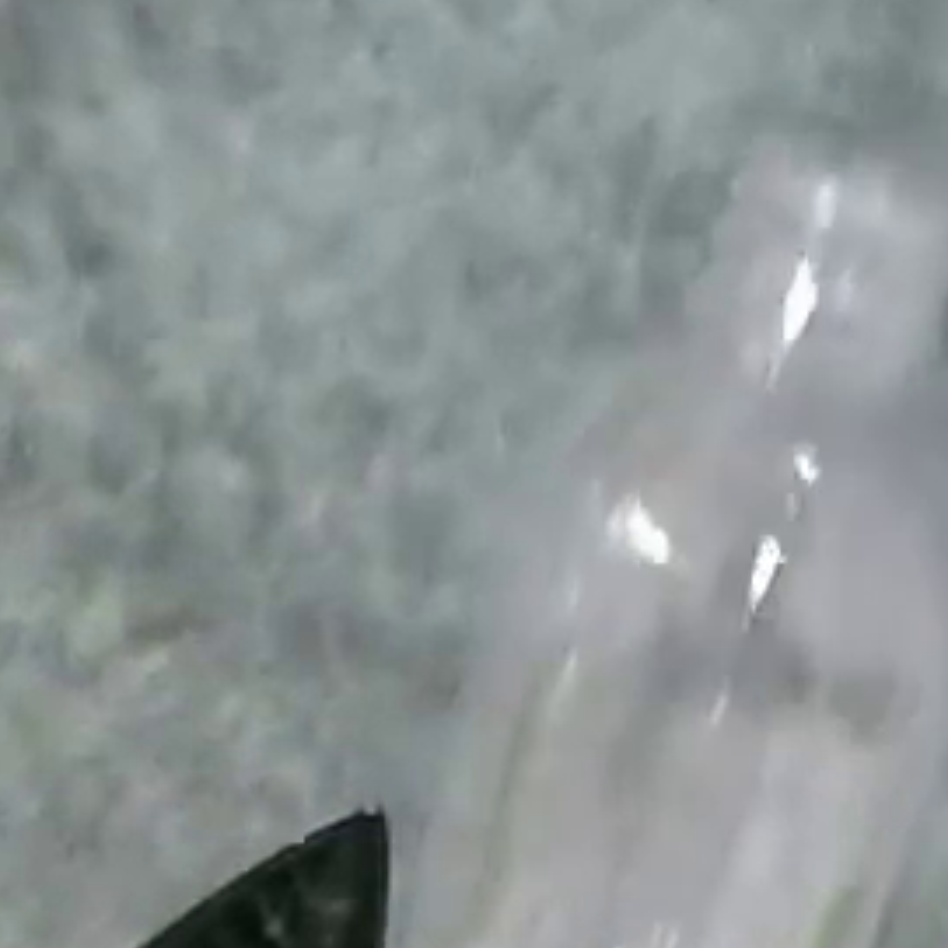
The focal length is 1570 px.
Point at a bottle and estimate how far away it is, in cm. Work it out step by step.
Position in the image: (718, 690)
Endpoints: (468, 711), (896, 874)
Span in the image = sqrt((896 - 468)**2 + (874 - 711)**2) = 458 px
True span ~ 5.0 cm
Depth = focal length * true span / span in the image = 1570 * 5.0 / 458 = 17.1 cm
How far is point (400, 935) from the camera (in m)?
0.180
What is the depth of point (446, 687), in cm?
16.4
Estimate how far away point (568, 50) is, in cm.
13.6
